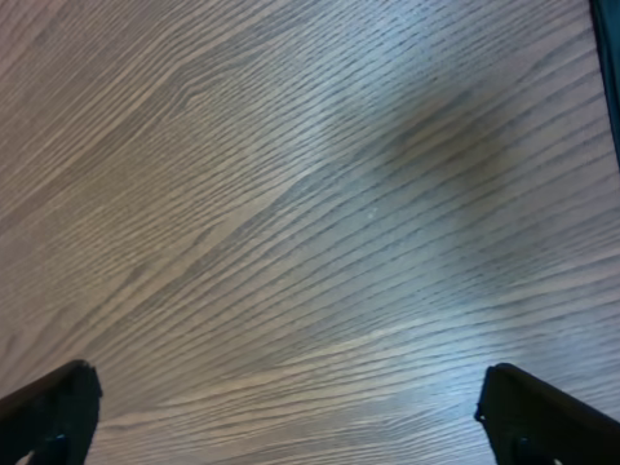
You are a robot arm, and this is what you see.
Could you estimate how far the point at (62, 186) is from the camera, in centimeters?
32.5 cm
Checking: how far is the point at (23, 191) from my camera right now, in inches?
13.2 in
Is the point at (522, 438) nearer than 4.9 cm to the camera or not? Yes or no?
no
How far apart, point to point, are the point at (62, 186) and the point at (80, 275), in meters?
0.078 m
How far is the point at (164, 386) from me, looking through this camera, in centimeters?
36.9 cm
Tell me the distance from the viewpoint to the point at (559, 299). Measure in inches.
10.3 in
